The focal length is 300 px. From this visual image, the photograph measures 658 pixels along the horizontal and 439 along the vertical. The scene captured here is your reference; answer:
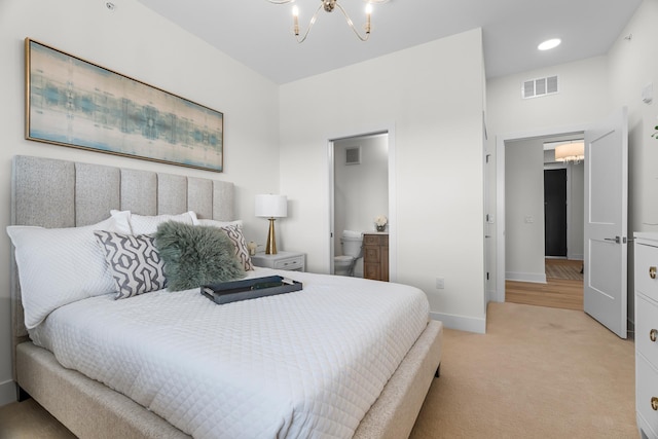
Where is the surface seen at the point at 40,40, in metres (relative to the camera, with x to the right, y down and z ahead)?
(-1.80, -1.12, 1.87)

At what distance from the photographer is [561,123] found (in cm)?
343

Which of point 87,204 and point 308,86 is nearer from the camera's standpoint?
point 87,204

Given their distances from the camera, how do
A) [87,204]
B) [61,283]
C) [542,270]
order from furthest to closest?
[542,270] > [87,204] > [61,283]

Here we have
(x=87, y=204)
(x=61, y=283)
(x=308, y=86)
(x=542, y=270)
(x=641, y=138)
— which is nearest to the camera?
(x=61, y=283)

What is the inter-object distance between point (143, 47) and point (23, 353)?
7.42ft

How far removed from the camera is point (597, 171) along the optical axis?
3070 millimetres

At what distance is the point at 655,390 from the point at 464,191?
1.87 m

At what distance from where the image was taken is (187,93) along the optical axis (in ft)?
9.07

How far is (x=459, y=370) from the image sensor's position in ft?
6.93

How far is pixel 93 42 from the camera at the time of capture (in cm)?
211

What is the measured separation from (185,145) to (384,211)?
10.9ft

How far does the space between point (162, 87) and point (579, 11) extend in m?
3.62

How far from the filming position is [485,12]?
2543mm

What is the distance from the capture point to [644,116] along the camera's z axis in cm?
253

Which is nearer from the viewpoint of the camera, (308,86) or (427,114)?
(427,114)

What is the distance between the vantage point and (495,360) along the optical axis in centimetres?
226

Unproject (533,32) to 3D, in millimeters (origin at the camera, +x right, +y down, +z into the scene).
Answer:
(1920, -1761, 2818)

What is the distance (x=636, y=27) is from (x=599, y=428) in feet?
10.4

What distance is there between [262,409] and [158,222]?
1.79 meters

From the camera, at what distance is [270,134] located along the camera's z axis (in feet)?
12.5

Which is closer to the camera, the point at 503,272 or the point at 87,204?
the point at 87,204

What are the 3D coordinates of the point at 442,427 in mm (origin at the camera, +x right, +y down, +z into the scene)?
(583, 1065, 1536)
